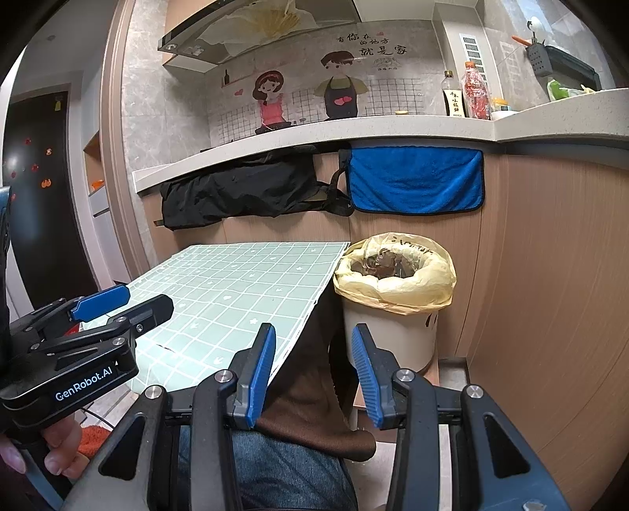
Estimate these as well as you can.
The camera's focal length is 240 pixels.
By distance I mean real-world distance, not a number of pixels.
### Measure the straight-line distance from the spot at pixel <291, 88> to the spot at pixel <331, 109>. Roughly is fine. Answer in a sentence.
As the crow flies, the spot at pixel <291, 88> to the spot at pixel <331, 109> is 259 mm.

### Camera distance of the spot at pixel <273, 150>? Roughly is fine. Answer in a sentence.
The camera sees the spot at pixel <273, 150> at a depth of 600 mm.

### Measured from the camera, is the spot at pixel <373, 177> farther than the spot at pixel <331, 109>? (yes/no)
no

